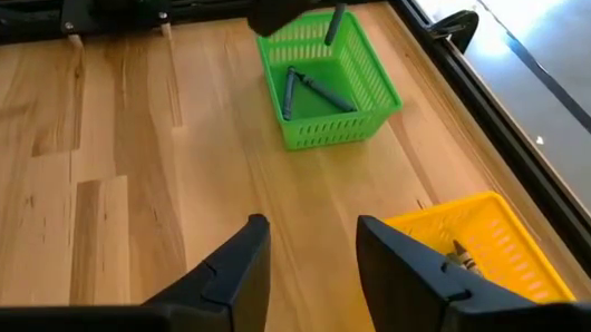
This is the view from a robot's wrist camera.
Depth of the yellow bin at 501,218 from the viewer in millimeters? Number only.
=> 269
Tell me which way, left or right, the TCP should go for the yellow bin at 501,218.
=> right
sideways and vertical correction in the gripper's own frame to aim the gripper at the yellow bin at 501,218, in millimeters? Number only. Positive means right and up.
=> (151, -74)
